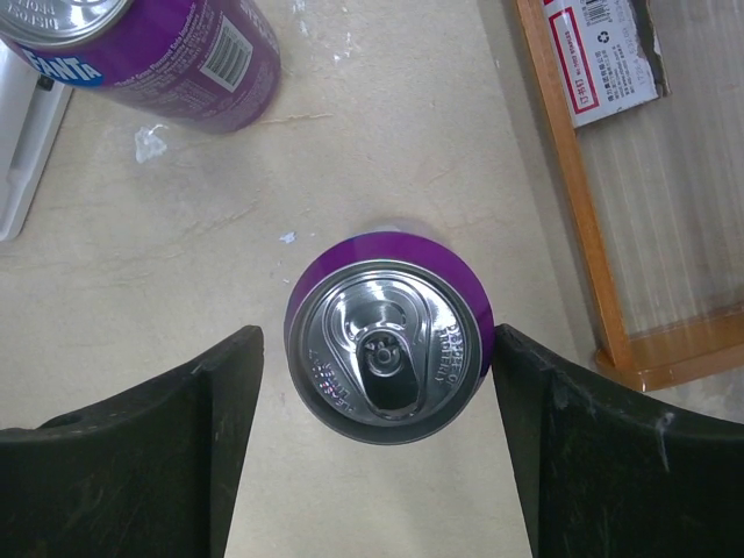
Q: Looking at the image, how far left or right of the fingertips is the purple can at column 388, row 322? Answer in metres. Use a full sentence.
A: Taken left-right from the claw, the purple can at column 388, row 322 is located 0.004 m to the right.
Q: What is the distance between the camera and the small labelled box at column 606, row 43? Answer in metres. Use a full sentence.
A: From the lens, the small labelled box at column 606, row 43 is about 0.192 m away.
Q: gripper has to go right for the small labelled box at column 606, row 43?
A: Yep
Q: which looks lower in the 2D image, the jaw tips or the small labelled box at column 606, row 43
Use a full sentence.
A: The jaw tips are lower in the 2D image.
